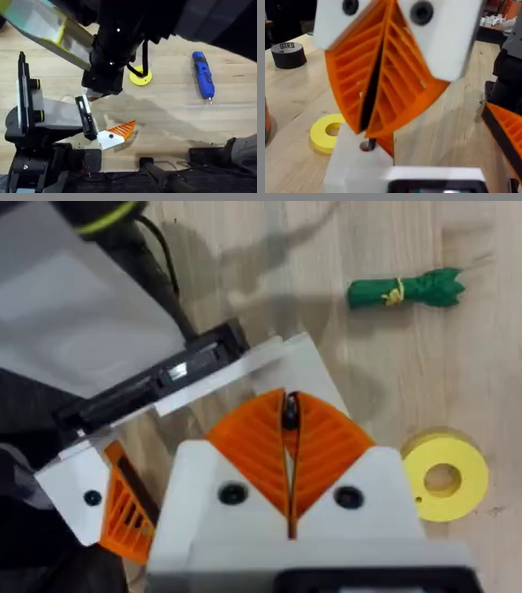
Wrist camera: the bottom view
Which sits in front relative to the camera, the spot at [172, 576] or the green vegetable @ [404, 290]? The spot at [172, 576]
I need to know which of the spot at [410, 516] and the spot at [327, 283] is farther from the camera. The spot at [327, 283]
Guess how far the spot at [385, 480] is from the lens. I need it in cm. 13.6 centimeters
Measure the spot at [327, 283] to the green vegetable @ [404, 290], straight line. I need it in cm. 6.9 centimeters
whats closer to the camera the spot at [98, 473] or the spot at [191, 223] The spot at [98, 473]
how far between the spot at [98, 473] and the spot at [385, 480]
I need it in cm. 16.6 centimeters
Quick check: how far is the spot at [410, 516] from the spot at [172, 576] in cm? 7.2 centimeters
